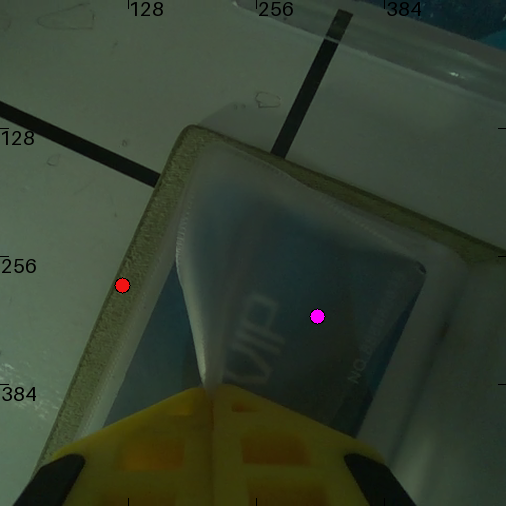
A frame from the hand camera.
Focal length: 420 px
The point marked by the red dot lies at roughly 0.101 meters from the camera.
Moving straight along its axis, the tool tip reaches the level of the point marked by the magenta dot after 0.016 meters.
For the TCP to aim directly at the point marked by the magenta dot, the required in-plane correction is 0.026 meters right and 0.015 meters up.
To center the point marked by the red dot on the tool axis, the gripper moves 0.021 meters left and 0.021 meters up.
